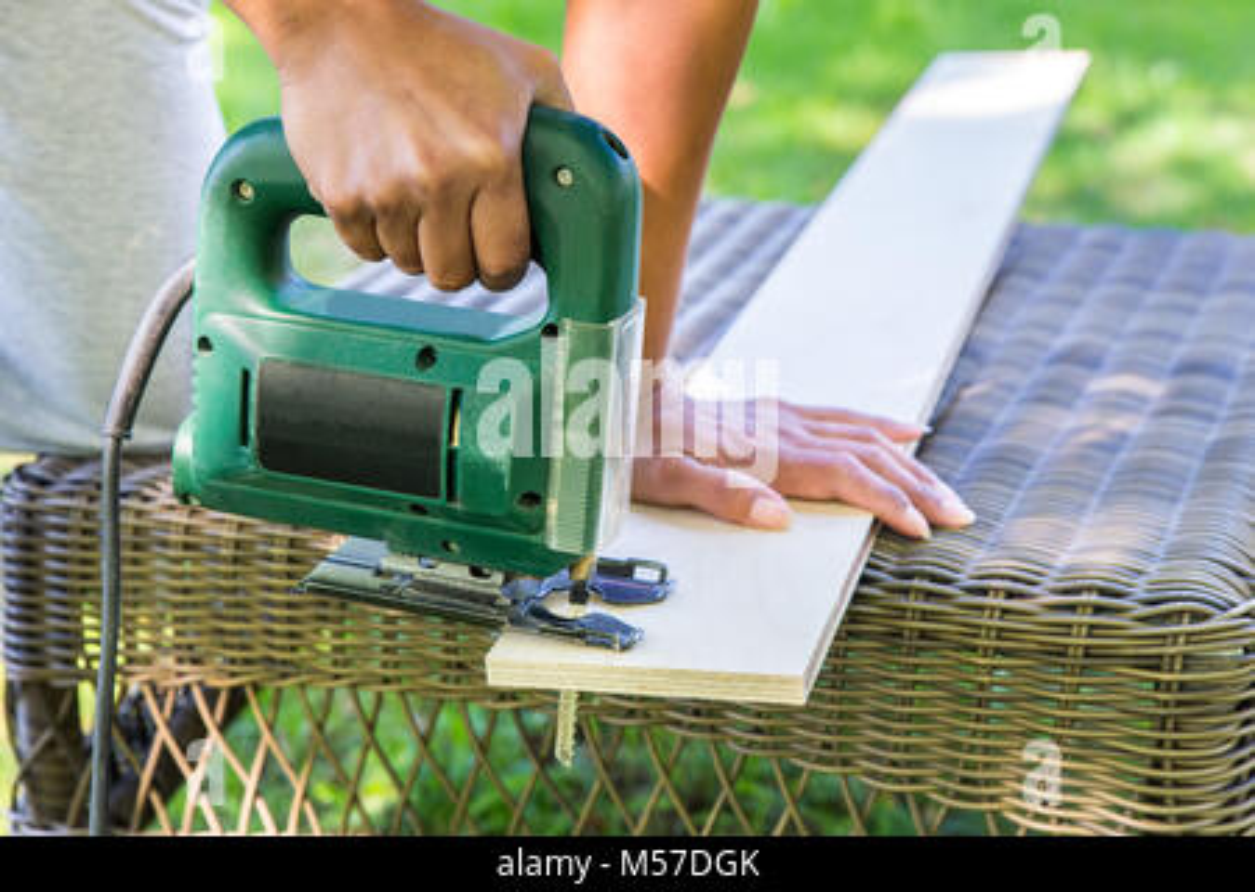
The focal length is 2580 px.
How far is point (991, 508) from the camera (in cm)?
134.4
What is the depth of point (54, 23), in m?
1.36
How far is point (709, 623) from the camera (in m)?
1.18
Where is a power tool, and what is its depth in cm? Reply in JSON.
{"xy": [408, 408], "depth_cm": 113.6}
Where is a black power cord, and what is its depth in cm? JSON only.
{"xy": [110, 517], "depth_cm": 128.8}
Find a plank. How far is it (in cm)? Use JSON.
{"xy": [838, 355], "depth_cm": 148.9}
